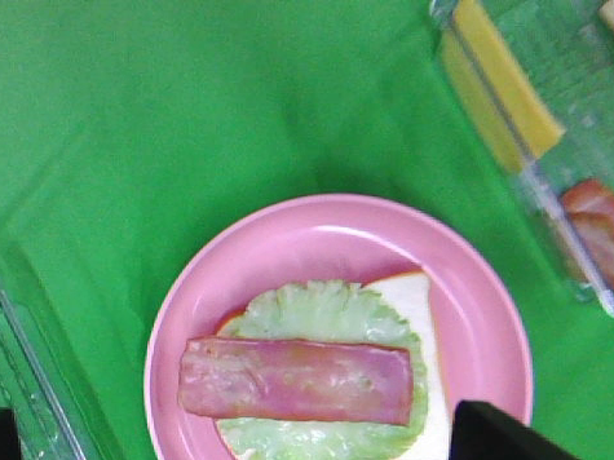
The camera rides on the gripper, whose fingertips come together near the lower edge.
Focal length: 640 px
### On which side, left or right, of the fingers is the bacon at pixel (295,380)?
right

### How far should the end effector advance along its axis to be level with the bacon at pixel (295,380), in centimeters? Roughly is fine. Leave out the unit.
20

